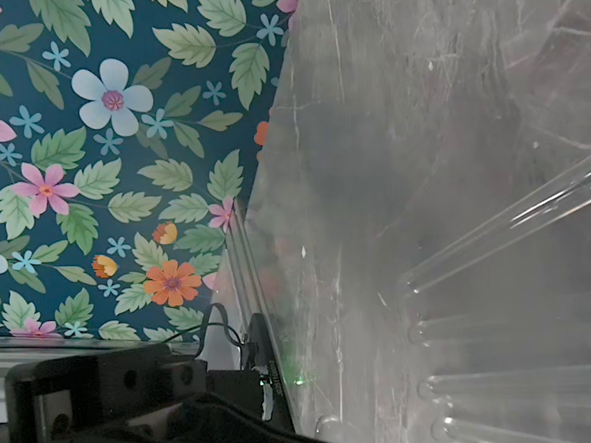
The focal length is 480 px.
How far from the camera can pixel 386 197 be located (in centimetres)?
33.5

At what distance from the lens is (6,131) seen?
642mm

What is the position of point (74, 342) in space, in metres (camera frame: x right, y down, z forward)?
(-0.371, 0.197, 0.827)

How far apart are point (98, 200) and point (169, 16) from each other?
0.830 feet

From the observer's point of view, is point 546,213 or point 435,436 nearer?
point 546,213

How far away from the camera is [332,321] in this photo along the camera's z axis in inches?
15.19

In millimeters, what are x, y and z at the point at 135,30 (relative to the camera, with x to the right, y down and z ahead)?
(-182, -201, 611)

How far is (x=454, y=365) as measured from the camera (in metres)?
0.246

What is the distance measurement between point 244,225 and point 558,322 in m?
0.510

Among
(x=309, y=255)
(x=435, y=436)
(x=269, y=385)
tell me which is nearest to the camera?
(x=435, y=436)

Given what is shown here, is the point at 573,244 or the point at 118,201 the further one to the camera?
the point at 118,201

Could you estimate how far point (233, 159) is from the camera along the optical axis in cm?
71.0

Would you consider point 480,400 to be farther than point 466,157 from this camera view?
No

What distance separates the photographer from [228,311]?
677 millimetres

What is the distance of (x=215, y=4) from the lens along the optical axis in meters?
0.610

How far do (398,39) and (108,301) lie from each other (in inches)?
24.86

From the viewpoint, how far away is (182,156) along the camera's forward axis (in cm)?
69.5

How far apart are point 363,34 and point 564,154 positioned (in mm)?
231

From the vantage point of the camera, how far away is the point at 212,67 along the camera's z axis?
2.114 feet

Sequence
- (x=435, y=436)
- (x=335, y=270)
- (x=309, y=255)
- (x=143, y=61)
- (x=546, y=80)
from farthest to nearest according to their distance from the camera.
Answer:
(x=143, y=61)
(x=309, y=255)
(x=335, y=270)
(x=435, y=436)
(x=546, y=80)

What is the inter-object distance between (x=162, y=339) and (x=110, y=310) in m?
0.104

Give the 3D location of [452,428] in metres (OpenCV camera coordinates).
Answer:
(0.084, 0.103, 0.240)

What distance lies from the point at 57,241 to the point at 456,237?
2.088 feet
